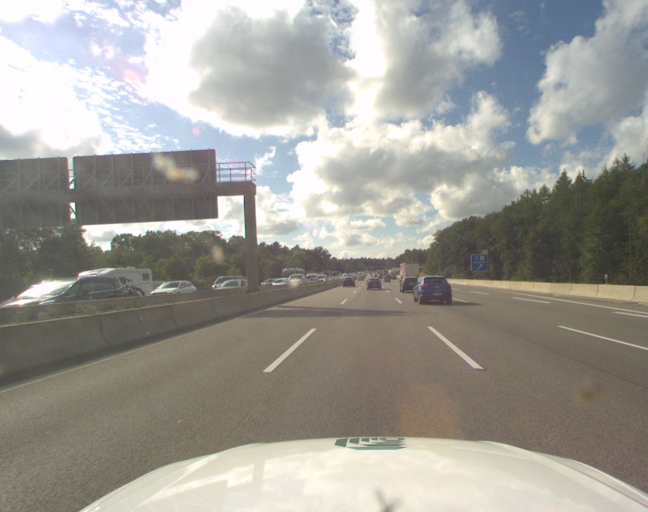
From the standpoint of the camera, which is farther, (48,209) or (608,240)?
(608,240)

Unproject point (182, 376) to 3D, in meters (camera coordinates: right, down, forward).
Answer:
(-2.21, 1.91, 6.98)

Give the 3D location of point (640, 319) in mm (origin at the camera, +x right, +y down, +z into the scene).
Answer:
(10175, 1995, 12718)

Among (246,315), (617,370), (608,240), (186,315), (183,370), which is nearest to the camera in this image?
(617,370)

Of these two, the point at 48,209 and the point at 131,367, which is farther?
the point at 48,209

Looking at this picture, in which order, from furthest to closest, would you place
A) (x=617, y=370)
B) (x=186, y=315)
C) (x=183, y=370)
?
(x=186, y=315) > (x=183, y=370) > (x=617, y=370)

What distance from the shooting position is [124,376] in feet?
23.7

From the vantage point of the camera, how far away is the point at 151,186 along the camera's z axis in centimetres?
2640

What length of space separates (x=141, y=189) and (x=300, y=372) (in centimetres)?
2275

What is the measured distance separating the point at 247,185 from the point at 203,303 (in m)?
11.0

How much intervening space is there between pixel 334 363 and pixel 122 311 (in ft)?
21.2

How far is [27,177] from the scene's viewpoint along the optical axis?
29.0 meters

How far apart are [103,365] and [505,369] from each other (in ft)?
23.5

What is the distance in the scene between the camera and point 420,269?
76.8 metres

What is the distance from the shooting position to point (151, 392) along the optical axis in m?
6.04

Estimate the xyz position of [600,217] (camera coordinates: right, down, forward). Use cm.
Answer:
(4549, -626, 6642)

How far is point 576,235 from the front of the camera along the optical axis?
245 ft

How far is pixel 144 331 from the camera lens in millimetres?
11941

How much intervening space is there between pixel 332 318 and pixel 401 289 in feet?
86.7

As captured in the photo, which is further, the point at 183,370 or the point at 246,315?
the point at 246,315

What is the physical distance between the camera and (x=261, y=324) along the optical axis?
1474cm

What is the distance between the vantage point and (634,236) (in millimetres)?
56650

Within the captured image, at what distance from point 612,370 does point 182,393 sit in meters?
6.37
